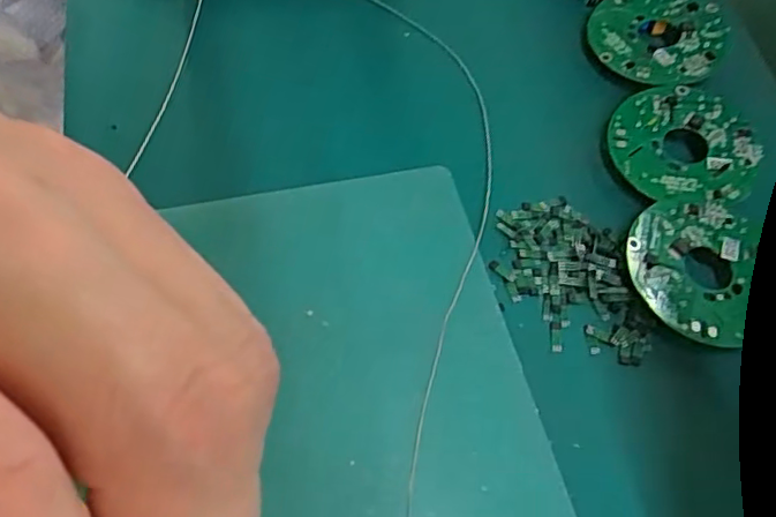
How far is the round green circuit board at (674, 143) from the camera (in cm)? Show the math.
Edge pixels: (604, 145), (762, 145)
Physical size ~ 7.0 cm
Size in pixels = 762 - 604 = 158 px
Focal length ~ 670 px
Distance = focal length * physical size / size in pixels = 670 * 7.0 / 158 = 29.7 cm
